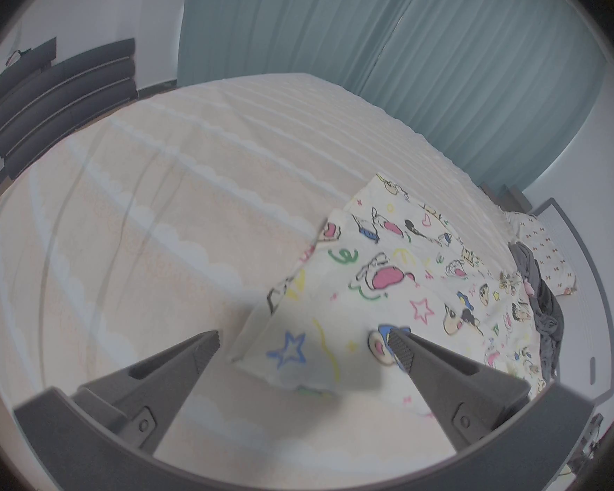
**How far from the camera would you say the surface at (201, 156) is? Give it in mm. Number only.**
172

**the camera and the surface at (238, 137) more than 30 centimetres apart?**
no

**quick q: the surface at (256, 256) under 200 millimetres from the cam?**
yes

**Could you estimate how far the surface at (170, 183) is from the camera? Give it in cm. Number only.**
14.0

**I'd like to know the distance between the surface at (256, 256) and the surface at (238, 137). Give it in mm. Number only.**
184

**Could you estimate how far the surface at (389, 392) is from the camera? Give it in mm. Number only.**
89

